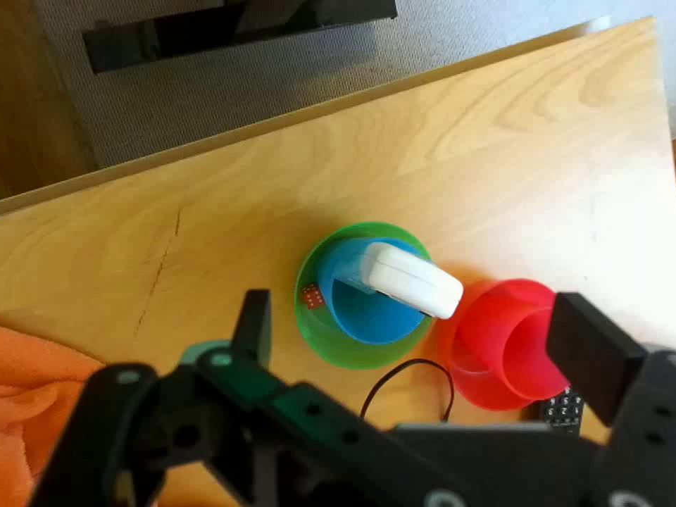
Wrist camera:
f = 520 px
Seen from the camera, of the point at 265,103 and the point at 47,327 the further one is the point at 265,103.
In camera coordinates, the point at 349,81 has a depth of 1298 mm.
Along the camera's viewing axis, the point at 41,41 is 1073 mm out.
The point at 672,251 appears at a camera distance of 559 mm.
From the lens, the point at 29,67 is about 1076 mm away.
